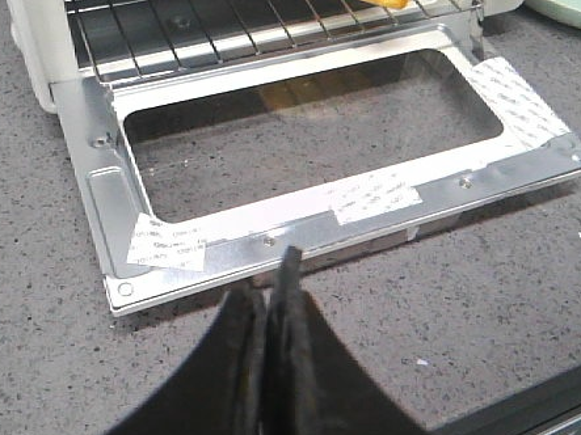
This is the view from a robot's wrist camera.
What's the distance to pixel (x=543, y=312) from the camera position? Approximately 36 centimetres.
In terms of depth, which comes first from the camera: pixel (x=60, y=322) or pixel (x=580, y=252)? Pixel (x=60, y=322).
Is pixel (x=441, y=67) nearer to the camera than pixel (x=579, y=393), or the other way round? Pixel (x=579, y=393).
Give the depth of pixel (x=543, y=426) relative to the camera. Approximately 37 centimetres.
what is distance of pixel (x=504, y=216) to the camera Approximately 40 centimetres.
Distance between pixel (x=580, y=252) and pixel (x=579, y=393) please Approximately 8 centimetres.
